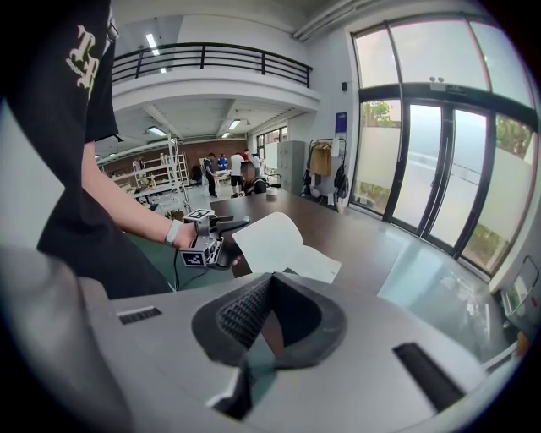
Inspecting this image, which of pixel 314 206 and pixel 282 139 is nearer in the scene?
pixel 314 206

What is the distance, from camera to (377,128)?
6.135 feet

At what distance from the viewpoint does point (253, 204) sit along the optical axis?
1.042m

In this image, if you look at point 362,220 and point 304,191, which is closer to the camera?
point 362,220

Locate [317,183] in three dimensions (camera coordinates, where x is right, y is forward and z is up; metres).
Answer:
(1.110, 3.064, 0.678)

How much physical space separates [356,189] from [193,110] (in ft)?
15.796

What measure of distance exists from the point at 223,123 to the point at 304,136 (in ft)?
9.669

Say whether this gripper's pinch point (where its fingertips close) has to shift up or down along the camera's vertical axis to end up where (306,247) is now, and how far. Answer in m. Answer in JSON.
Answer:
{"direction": "down", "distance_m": 0.096}

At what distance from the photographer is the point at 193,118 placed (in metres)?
3.273

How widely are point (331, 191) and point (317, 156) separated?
0.923 m

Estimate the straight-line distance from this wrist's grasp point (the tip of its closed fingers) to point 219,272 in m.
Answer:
1.510

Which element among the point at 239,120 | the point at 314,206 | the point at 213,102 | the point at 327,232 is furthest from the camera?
the point at 239,120

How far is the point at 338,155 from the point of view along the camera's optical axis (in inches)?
99.48

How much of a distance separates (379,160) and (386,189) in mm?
598

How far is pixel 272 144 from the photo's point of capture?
529.1cm

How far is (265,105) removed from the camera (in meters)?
3.047

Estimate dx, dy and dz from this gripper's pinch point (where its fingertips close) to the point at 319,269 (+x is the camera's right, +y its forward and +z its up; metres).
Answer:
(0.167, 0.292, -0.146)

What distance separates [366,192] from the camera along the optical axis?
2491mm

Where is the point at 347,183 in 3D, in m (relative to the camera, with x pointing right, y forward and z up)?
(1.499, 2.321, 0.543)

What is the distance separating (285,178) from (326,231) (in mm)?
3491

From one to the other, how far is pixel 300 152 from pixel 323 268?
365.9 centimetres

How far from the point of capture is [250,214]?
865 mm

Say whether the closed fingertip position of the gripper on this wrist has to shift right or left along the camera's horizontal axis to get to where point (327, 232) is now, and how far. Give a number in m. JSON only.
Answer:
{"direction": "right", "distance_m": 0.299}

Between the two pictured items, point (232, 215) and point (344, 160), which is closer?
point (232, 215)

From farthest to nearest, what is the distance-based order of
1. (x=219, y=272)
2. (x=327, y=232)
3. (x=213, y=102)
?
(x=213, y=102) > (x=219, y=272) > (x=327, y=232)

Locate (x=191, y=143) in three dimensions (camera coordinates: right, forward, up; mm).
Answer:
(-3920, 5104, 3253)

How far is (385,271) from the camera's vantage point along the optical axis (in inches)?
15.09
